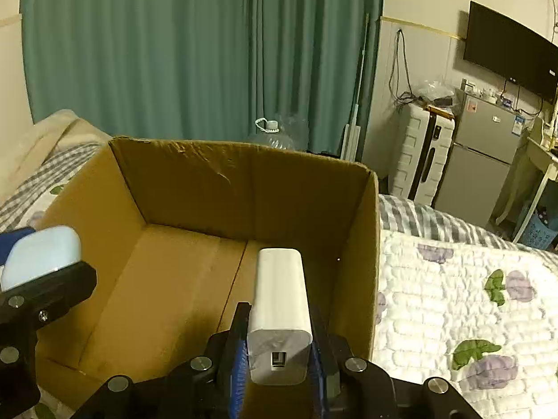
I'd like to know the width of the white charger.
Maybe 2 centimeters.
Quick check: how far is the box seen at (233, 181) from the white charger seen at (280, 306)?
It comes to 13 centimeters.
Is the box or the earbud case the nearer one?
The earbud case is in front.
how far the earbud case seen at (41, 255) from the floral quilt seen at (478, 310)
approx 34 centimeters
